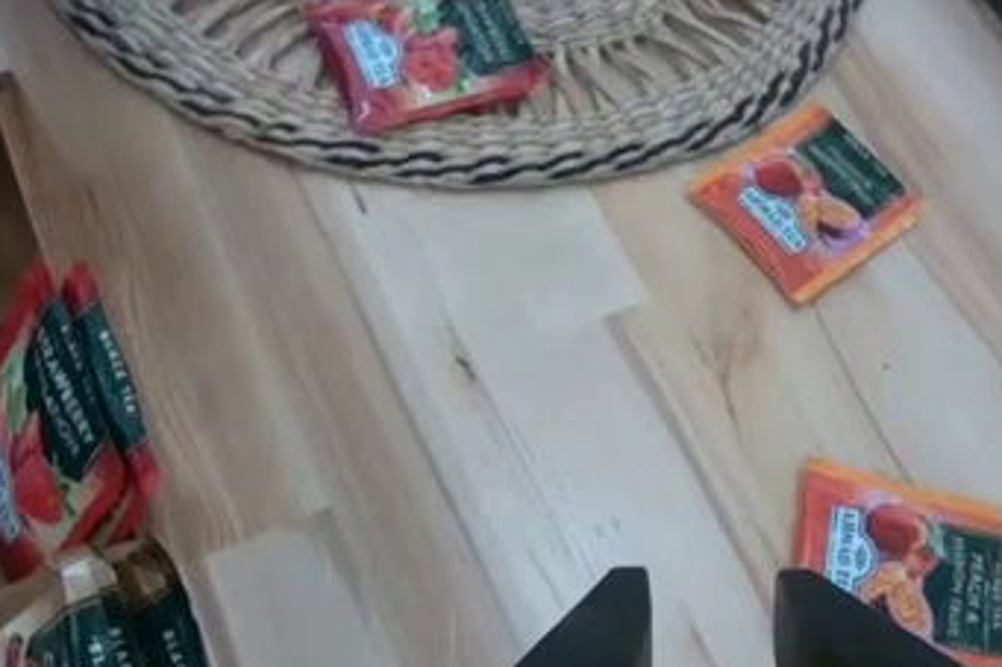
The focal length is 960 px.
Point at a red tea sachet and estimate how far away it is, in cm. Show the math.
Location: (427, 48)
Opposite edges: (334, 72), (519, 26)
Span in the image = sqrt((519 - 334)**2 + (72 - 26)**2) = 191 px
Actual span ~ 7.3 cm
Distance = focal length * actual span / span in the image = 960 * 7.3 / 191 = 36.7 cm
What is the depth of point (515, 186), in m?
0.36
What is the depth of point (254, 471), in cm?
30.1
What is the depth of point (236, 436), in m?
0.30
